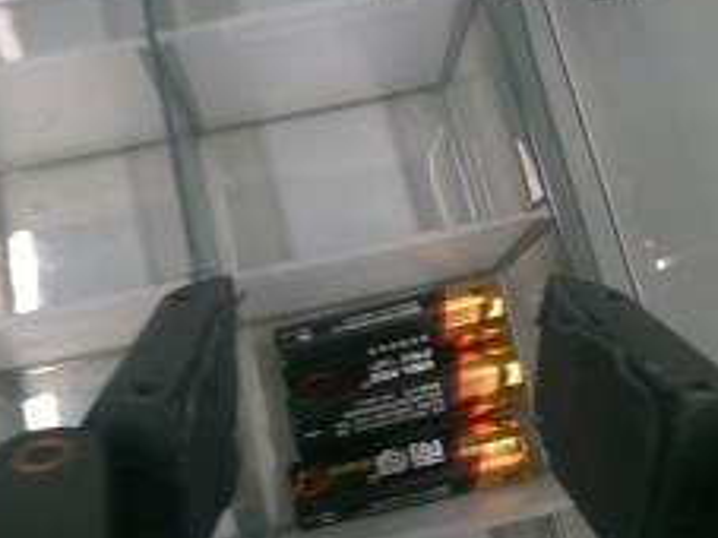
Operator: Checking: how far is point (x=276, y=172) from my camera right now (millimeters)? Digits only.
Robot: 166
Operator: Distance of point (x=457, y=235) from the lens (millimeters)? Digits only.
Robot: 121
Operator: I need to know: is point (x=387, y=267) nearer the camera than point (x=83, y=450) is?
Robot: No.
